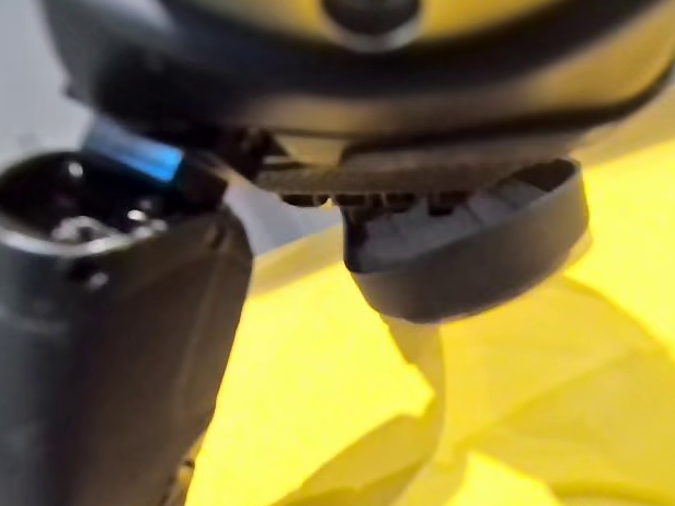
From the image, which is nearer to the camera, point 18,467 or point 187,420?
point 18,467

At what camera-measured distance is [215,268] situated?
0.06 metres

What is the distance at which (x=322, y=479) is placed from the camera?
12.3 cm

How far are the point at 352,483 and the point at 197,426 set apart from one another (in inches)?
2.90

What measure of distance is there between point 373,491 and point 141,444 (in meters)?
0.09

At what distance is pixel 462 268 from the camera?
0.425 ft

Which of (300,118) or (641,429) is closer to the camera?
(300,118)

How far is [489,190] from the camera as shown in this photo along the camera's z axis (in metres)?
0.17

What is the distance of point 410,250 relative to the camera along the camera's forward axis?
0.15 meters

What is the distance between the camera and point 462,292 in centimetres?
13.3

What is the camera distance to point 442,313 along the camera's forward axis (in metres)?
0.14

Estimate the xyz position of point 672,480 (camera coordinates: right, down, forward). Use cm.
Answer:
(8.4, 5.7, 7.7)

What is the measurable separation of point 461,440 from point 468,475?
12 mm

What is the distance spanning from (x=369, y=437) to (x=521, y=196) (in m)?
0.13

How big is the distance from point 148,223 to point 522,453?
0.399ft

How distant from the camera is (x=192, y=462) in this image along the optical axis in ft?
0.24

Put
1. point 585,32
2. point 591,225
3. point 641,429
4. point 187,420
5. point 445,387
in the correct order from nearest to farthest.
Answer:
point 585,32 < point 187,420 < point 641,429 < point 445,387 < point 591,225

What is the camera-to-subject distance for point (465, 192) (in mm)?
88

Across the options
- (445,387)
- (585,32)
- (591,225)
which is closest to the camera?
(585,32)

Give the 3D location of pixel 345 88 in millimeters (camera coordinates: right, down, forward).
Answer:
(1, -23, 47)

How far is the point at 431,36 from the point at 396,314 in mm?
119

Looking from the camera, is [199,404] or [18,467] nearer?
[18,467]

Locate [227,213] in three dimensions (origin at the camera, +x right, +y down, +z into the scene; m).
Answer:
(-0.021, -0.008, 0.064)
